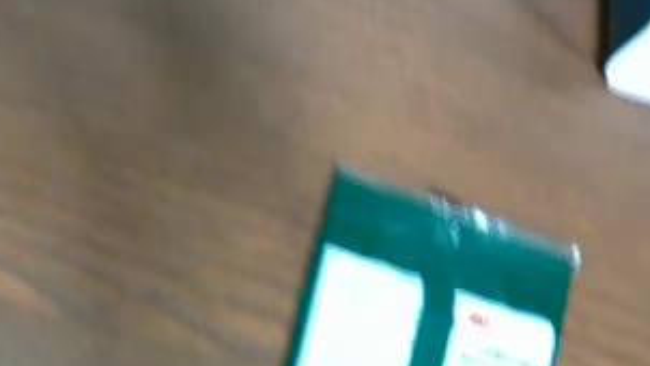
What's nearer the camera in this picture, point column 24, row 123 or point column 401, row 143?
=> Point column 24, row 123, it seems.
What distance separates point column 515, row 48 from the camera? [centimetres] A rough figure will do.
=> 42 centimetres from the camera.
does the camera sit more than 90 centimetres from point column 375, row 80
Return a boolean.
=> false
